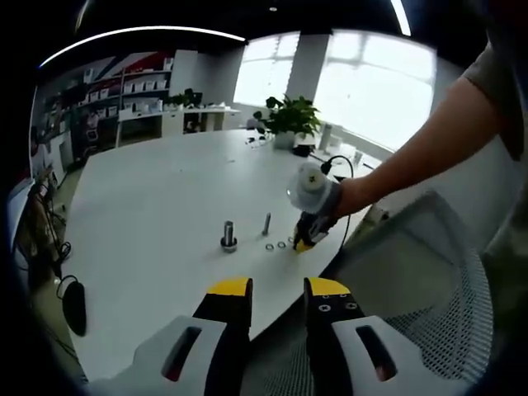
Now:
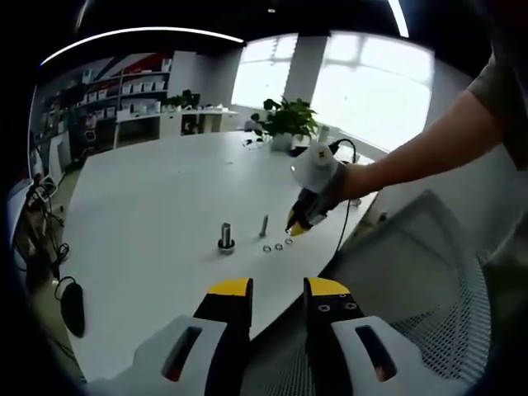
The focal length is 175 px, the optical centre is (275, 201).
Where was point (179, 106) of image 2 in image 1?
[181, 105]
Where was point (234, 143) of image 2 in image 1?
[237, 141]
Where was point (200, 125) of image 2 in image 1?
[202, 124]
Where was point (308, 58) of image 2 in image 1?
[311, 57]
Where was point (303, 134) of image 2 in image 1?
[305, 133]
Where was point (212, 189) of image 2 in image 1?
[214, 187]
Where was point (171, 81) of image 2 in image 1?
[173, 80]
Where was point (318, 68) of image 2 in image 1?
[320, 67]
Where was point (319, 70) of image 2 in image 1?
[322, 68]
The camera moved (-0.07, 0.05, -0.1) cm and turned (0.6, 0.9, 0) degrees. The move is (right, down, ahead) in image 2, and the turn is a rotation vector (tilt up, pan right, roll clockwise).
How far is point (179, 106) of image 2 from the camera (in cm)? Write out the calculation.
Match in image 1: (181, 105)
Lens distortion: too large to triangulate
Depth by eye ≈ 271.1 cm
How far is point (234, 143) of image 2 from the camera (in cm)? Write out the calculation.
Match in image 1: (237, 141)
Lens distortion: small
Without the rotation = (237, 141) rotated by (-0.6, -0.9, 0) degrees = (234, 143)
Disparity in x = 234 - 234 = 0 px, too small to triangulate
Depth by eye ≈ 107.7 cm
